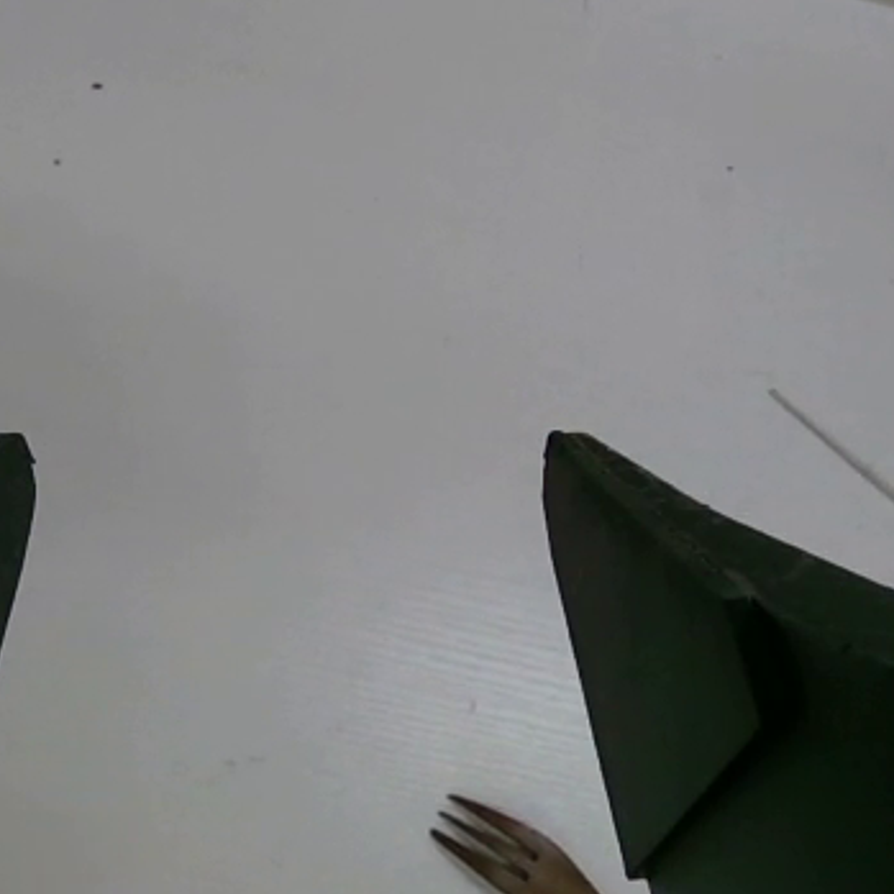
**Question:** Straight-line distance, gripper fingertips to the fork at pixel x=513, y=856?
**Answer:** Roughly 266 mm

